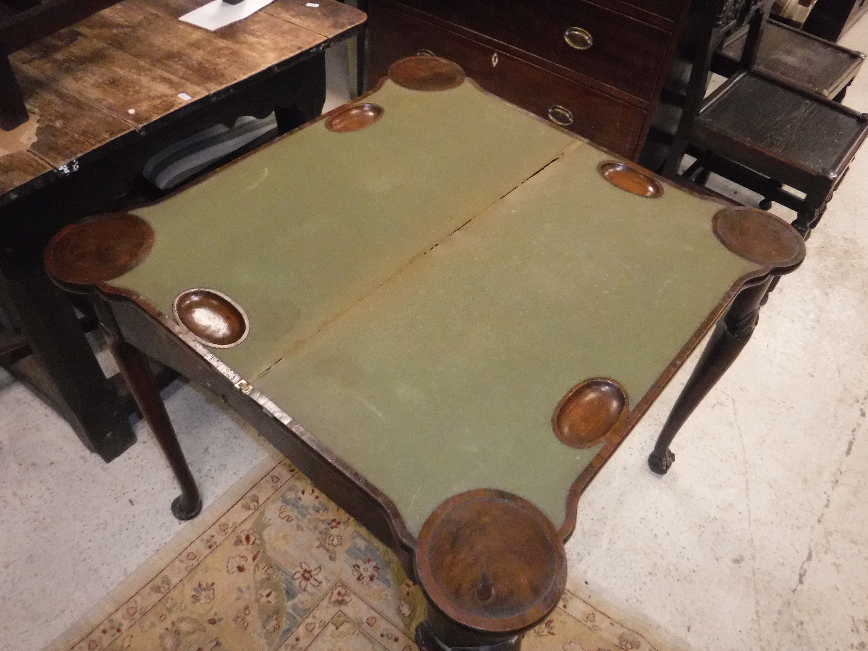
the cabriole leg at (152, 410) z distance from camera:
1.86 m
